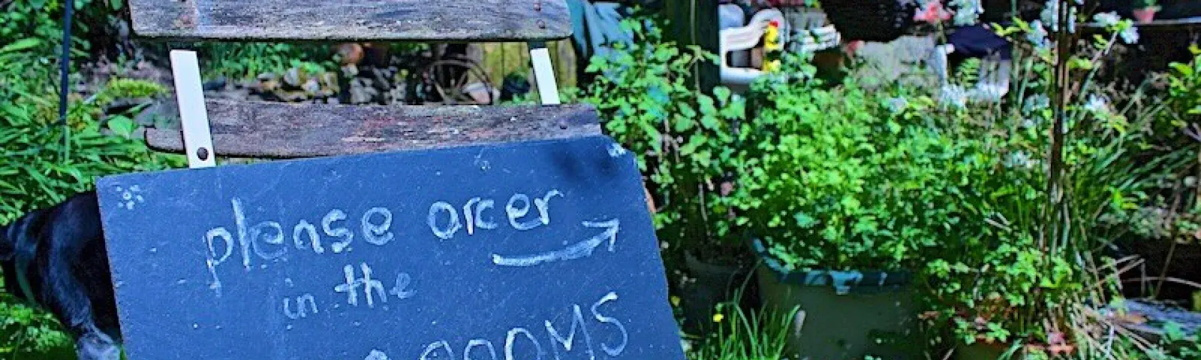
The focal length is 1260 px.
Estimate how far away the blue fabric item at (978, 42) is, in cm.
719.1
